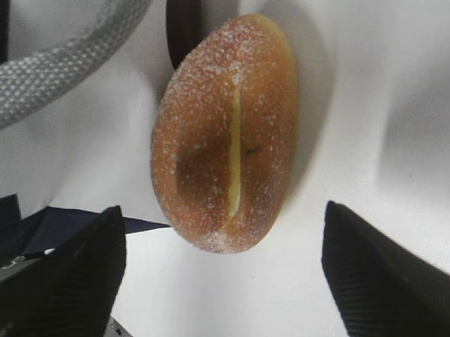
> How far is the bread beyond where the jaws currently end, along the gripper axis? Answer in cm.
About 3.1 cm along the axis.
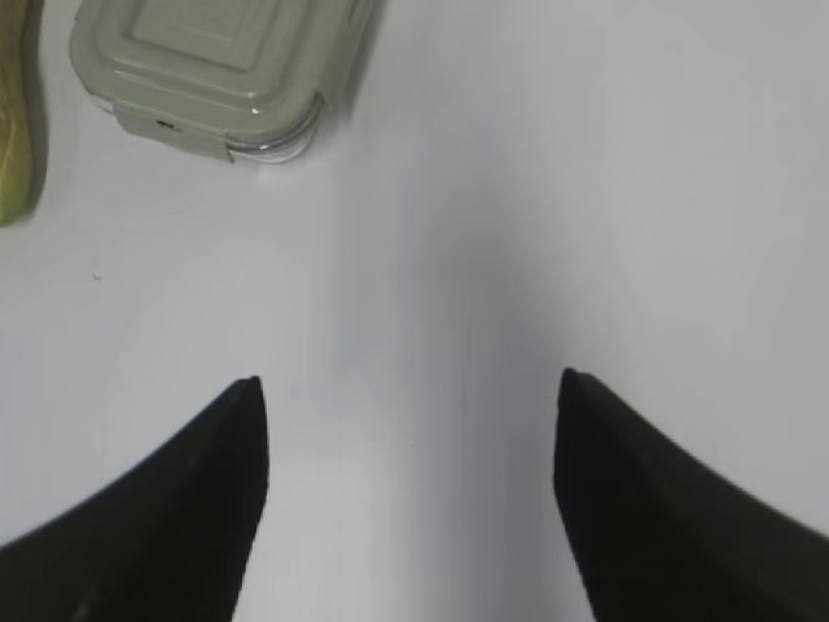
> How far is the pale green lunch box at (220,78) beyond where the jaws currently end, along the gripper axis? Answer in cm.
About 17.4 cm along the axis.
